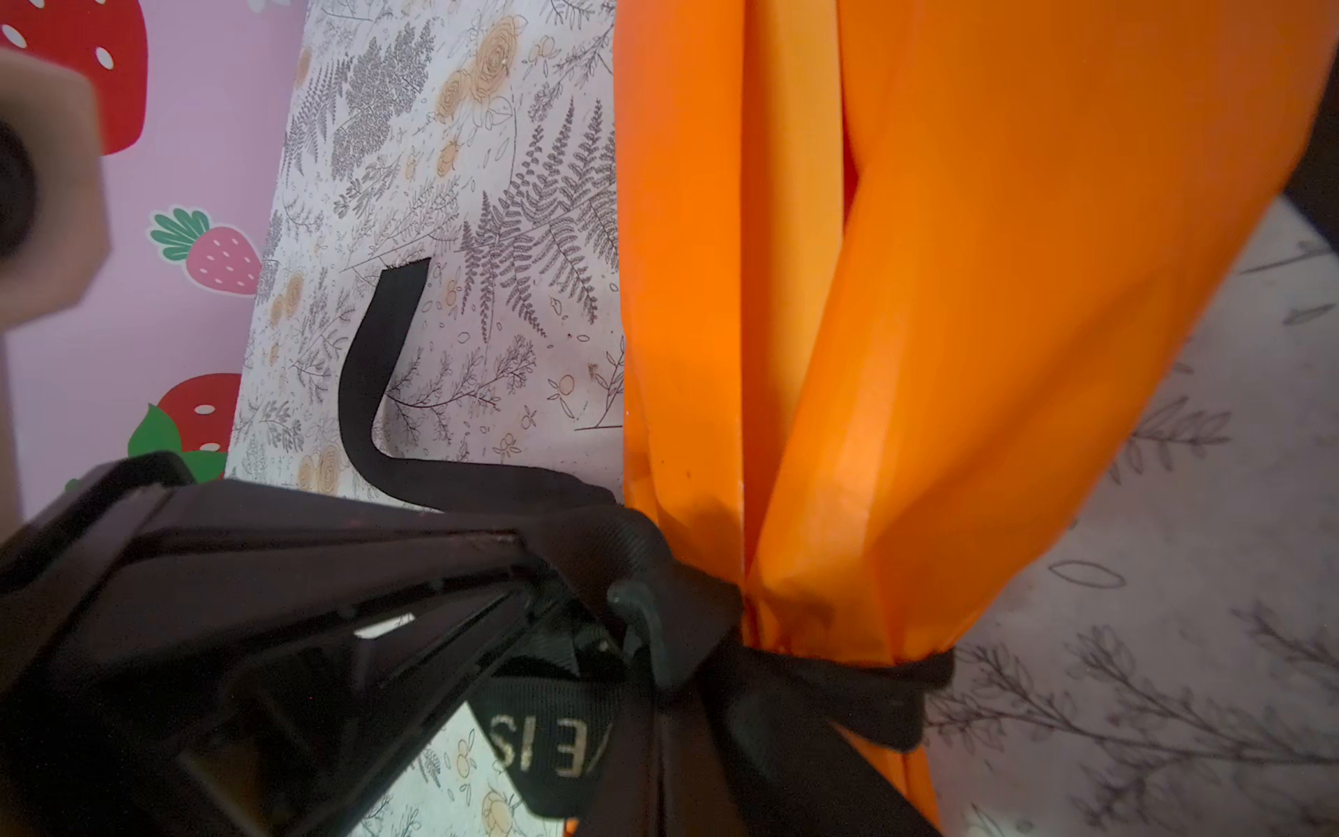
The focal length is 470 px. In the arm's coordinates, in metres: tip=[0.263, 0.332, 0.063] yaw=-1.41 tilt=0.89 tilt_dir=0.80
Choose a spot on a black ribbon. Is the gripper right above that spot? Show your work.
Black ribbon: at (722, 754)
Where the gripper would land: (759, 628)
Error right in the image ≈ 0.023 m, after correcting for the viewing angle (in raw pixels, the point is left of the landing spot)
Error up in the image ≈ -0.002 m
Image right, in the arm's axes = (cos(yaw), sin(yaw)) = (cos(-1.41), sin(-1.41)) = (0.160, -0.987)
Image up, in the arm's axes = (-sin(yaw), cos(yaw)) = (0.987, 0.160)
Move = error right * image right + error up * image up = 0.023 * (0.160, -0.987) + (-0.002) * (0.987, 0.160) = (0.002, -0.023) m
New position = tip + move = (0.263, 0.332) + (0.002, -0.023) = (0.265, 0.309) m
Distance to move = sqrt(0.002^2 + (-0.023)^2) = 0.023 m
Lined up (within 0.02 m)? 0.023 >= 0.02, so no
